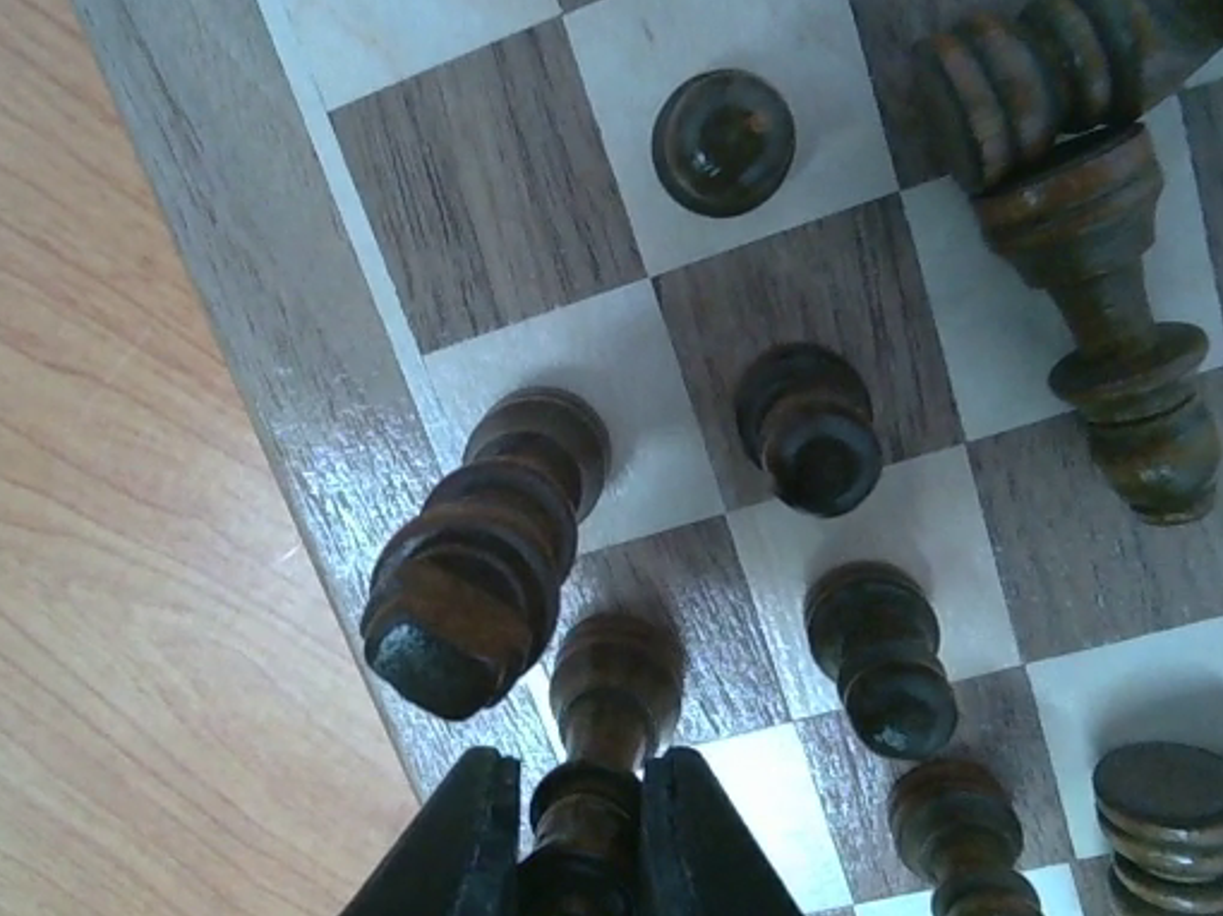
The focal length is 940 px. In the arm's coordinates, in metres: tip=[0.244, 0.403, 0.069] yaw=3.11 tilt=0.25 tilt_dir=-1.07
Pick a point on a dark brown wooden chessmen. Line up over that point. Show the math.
Dark brown wooden chessmen: pixel (615, 691)
Where the gripper would land: (589, 785)
Offset right in the image ≈ 0.001 m
Offset up in the image ≈ 0.000 m
Image right, in the arm's axes = (cos(yaw), sin(yaw)) = (cos(3.11), sin(3.11)) = (-1.000, 0.032)
Image up, in the arm's axes = (-sin(yaw), cos(yaw)) = (-0.032, -1.000)
Move = offset right × image right + offset up × image up = 0.001 × (-1.000, 0.032) + 0.000 × (-0.032, -1.000) = (-0.001, 0.000) m
Target = tip + move = (0.244, 0.403) + (-0.001, 0.000) = (0.243, 0.403) m
Distance to move = √((-0.001)² + 0.000²) = 0.001 m
Lined up already (within 0.02 m)? 0.001 < 0.02, so yes
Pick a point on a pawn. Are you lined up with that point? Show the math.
Pawn: pixel (871, 624)
Where the gripper would land: (589, 785)
Offset right in the image ≈ 0.030 m
Offset up in the image ≈ 0.011 m
Image right, in the arm's axes = (cos(yaw), sin(yaw)) = (cos(3.11), sin(3.11)) = (-1.000, 0.032)
Image up, in the arm's axes = (-sin(yaw), cos(yaw)) = (-0.032, -1.000)
Move = offset right × image right + offset up × image up = 0.030 × (-1.000, 0.032) + 0.011 × (-0.032, -1.000) = (-0.030, -0.010) m
Target = tip + move = (0.244, 0.403) + (-0.030, -0.010) = (0.214, 0.393) m
Distance to move = √((-0.030)² + (-0.010)²) = 0.032 m
Lined up (within 0.02 m)? 0.032 ≥ 0.02, so no
